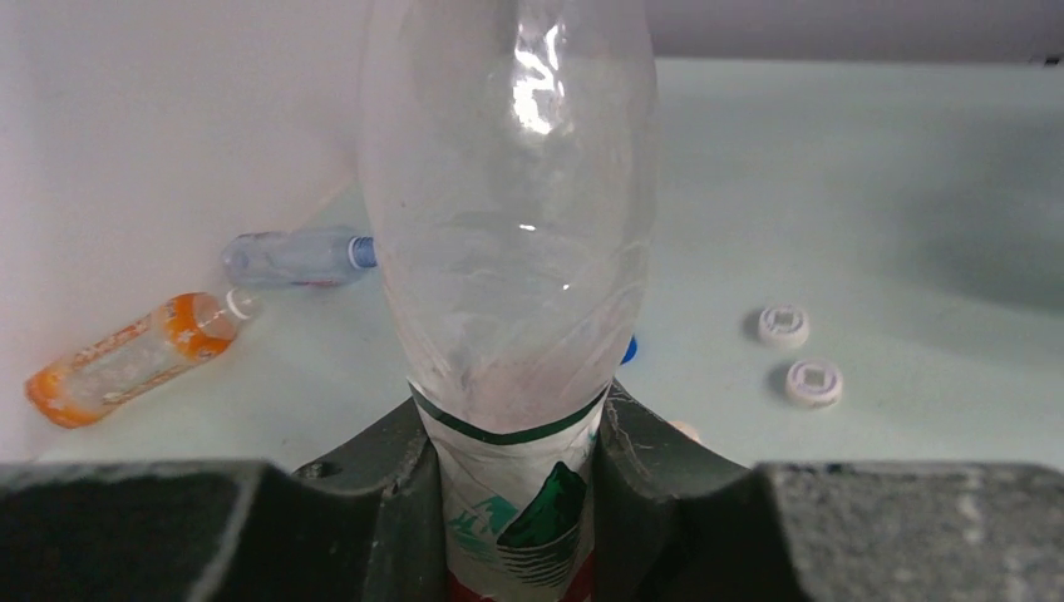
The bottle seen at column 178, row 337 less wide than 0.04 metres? No
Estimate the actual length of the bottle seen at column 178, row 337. 21 centimetres
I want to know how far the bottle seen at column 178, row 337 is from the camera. 48 centimetres
